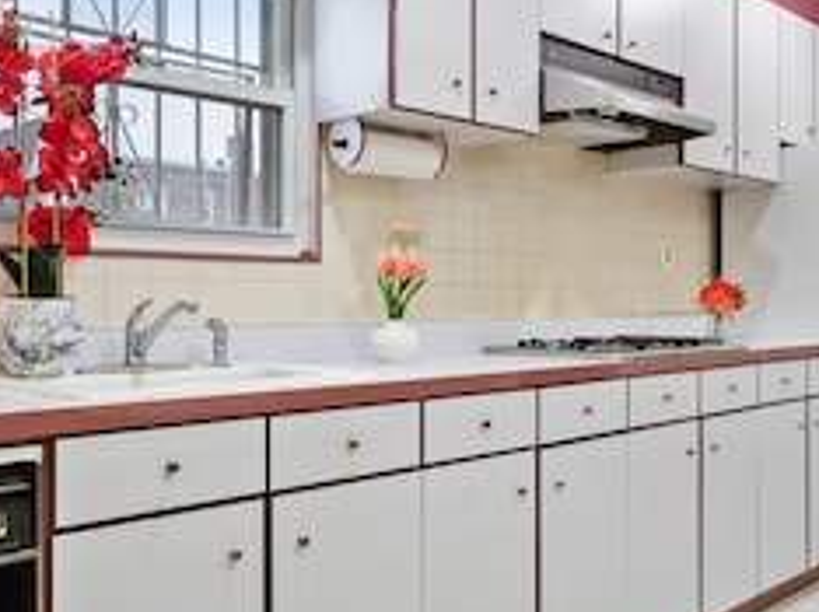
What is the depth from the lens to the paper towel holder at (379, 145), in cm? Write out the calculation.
Opposite edges: (324, 139), (446, 162)
True span parallel to the image plane ~ 34.2 cm
Span in pixels = sqrt((446 - 324)**2 + (162 - 139)**2) = 124 px
Focal length ~ 970 px
Depth = focal length * true span / span in pixels = 970 * 34.2 / 124 = 267.5 cm
